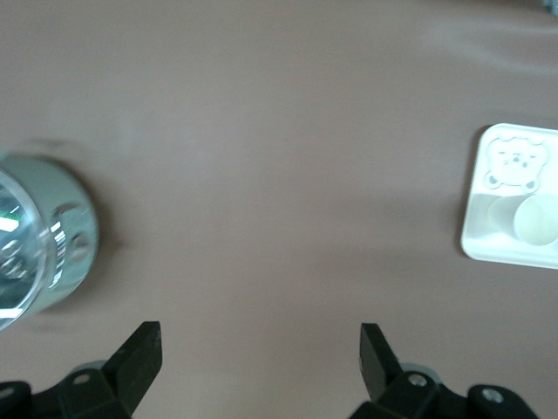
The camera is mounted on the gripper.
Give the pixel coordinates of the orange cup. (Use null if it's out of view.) null
the depth at the tray? (Use null if it's out of view.) 54.9 centimetres
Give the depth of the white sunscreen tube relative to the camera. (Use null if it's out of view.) null
